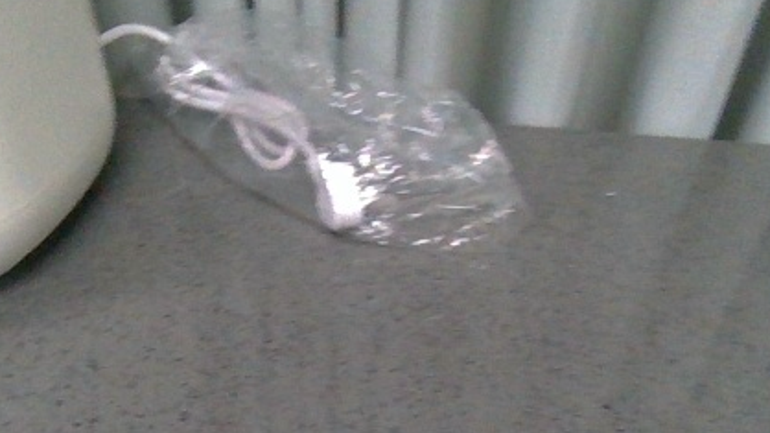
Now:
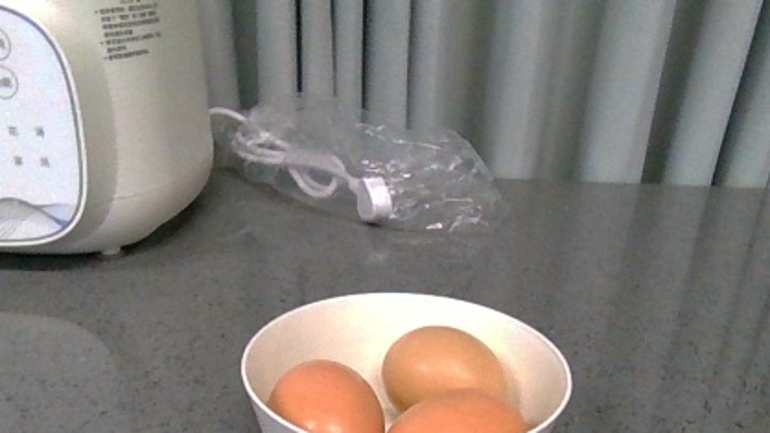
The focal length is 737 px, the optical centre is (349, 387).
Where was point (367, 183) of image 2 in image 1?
[329, 176]
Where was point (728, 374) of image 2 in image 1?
out of view
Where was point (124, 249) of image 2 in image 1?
out of view
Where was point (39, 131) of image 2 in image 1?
out of view
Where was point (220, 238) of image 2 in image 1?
[117, 261]
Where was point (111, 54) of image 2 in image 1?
out of view
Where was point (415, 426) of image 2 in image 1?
out of view
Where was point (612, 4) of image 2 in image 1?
out of view
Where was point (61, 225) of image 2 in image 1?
out of view
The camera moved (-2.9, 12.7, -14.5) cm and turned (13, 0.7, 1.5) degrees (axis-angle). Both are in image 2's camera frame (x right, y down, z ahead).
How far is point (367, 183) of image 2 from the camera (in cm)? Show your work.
Same point in image 1: (329, 176)
Lens distortion: small
With the camera's turn undone = (329, 176) rotated by (-13, -0.7, -1.5) degrees = (318, 349)
Disparity in y = 349 - 183 = 166 px
Pixels from centre = 349 - 387 = -38 px
Depth = (focal length × move down - pixels from centre × move ahead) / disparity = (737 × 12.7 - (-38) × (-14.5)) / 166 = (9359.9 - 551) / 166 = 8808.9 / 166 = 53.1 cm
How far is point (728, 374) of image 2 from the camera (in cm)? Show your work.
Same point in image 1: out of view, so can't triangulate
Estimated depth ≈ 35.9 cm
